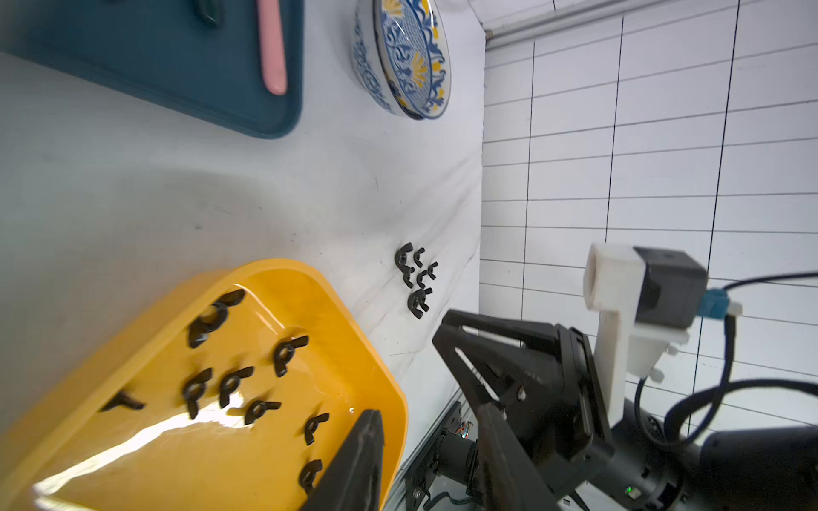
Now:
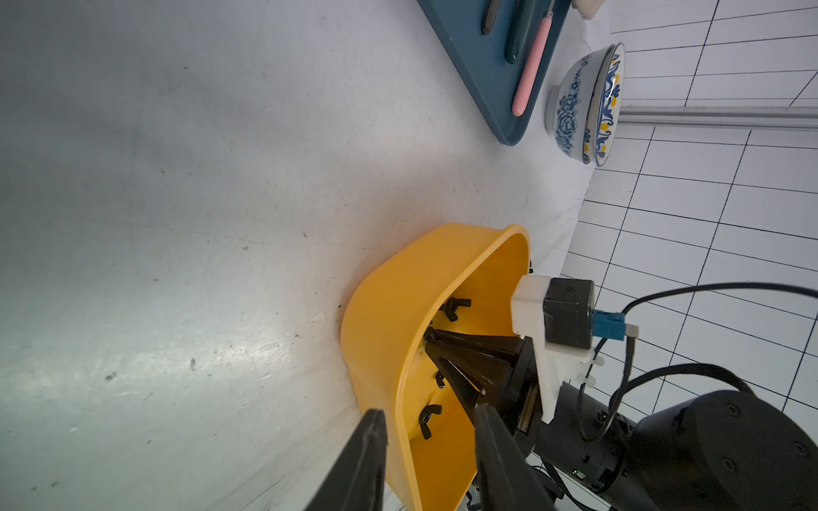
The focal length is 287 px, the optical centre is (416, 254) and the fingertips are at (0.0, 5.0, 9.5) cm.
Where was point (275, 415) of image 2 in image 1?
out of view
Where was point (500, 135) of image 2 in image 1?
[256, 128]
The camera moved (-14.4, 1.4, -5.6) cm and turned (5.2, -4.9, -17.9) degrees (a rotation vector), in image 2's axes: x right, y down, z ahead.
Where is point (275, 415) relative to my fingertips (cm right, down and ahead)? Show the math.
In image 1: out of view, so can't triangulate
Depth: about 16.7 cm
Right of the camera: about -8.3 cm
Down from the camera: about 8.8 cm
Offset = (right, down, depth) - fingertips = (-8.3, 8.8, 16.7) - (0.0, 5.0, 9.5) = (-8.3, 3.8, 7.2) cm
If I closed now, would that point be between the fingertips? no
